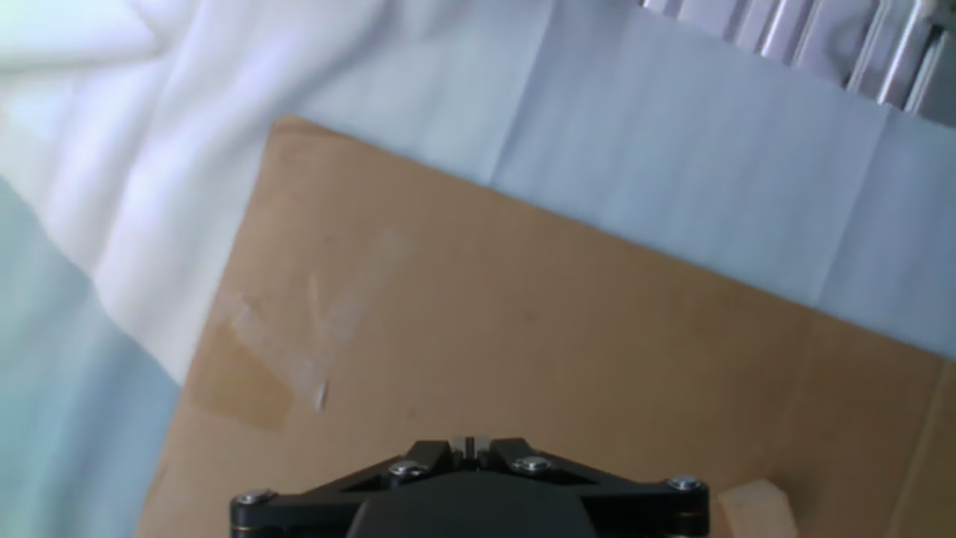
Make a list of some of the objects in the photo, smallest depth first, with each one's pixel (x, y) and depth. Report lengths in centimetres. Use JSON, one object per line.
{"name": "white cloth", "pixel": [33, 33], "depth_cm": 40.4}
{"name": "brown cardboard sheet", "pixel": [372, 302], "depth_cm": 41.1}
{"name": "white cloth", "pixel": [622, 118], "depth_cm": 41.8}

